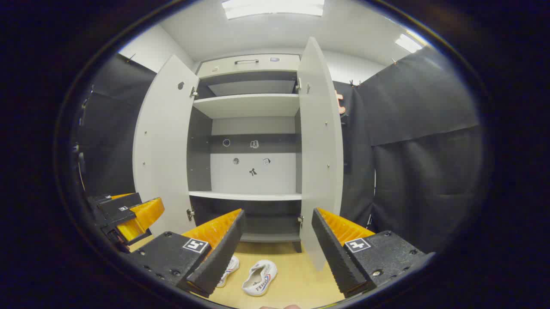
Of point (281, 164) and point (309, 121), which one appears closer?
point (309, 121)

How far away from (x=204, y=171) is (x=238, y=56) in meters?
0.739

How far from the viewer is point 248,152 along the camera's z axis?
0.765 meters

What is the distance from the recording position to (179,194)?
0.410 m

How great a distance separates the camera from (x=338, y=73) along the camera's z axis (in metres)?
1.142

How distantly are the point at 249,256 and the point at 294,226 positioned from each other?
27.5 centimetres

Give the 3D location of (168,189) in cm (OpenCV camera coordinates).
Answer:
(-36.7, 12.3, 35.0)

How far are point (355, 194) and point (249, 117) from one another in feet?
3.529

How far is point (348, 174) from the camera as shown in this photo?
1.015 metres

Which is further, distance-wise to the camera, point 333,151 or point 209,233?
point 333,151

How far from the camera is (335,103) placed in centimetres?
24.0

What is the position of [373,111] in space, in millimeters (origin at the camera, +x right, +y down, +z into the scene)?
(881, -479, 937)

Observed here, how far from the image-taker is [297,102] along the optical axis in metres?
0.582

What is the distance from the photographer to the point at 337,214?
22.6cm

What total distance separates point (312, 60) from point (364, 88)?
1138 mm

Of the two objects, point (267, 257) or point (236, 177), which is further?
point (236, 177)

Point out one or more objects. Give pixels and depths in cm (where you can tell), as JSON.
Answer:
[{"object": "cabinet", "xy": [253, 128], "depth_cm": 77.4}, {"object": "half-hidden shoe", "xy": [228, 268]}]

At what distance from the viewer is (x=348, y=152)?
3.390 ft
